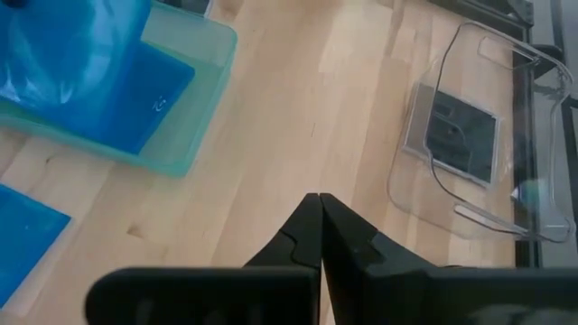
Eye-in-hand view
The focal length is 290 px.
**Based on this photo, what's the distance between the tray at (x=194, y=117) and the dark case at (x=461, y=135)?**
39.0 cm.

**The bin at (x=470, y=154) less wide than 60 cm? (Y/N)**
Y.

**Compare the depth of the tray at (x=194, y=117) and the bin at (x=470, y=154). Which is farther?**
The bin.

